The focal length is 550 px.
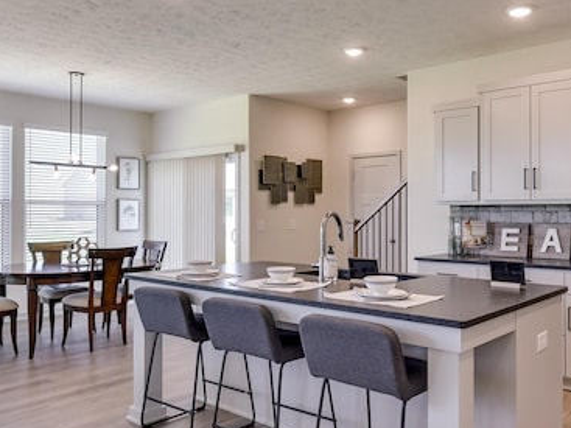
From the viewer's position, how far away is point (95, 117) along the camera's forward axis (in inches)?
292

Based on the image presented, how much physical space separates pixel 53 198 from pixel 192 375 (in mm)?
3852

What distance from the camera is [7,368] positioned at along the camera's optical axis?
15.5ft

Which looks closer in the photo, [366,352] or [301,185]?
[366,352]

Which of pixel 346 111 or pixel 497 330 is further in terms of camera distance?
pixel 346 111

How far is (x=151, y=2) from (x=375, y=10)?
1.52 meters

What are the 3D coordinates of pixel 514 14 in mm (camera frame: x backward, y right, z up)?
(-3743, 1618, 1408)

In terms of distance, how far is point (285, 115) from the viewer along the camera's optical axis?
7017mm

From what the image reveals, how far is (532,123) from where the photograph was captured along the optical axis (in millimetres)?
4126

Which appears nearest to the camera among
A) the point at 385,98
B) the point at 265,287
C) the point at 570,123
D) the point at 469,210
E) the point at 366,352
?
the point at 366,352

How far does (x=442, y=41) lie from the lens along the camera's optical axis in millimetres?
4376

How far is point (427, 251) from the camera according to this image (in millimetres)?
5264

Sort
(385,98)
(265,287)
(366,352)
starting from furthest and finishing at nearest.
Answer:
(385,98)
(265,287)
(366,352)

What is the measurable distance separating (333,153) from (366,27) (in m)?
3.53

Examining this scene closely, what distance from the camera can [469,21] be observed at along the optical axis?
390 centimetres

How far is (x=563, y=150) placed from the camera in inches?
156

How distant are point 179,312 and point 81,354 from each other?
255cm

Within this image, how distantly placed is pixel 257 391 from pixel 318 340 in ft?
4.29

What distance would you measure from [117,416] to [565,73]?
391cm

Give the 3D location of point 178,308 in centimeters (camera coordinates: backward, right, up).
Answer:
(-302, -57, -51)

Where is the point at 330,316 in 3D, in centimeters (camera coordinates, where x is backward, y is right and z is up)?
(-225, 19, -42)

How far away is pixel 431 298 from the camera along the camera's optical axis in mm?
2399
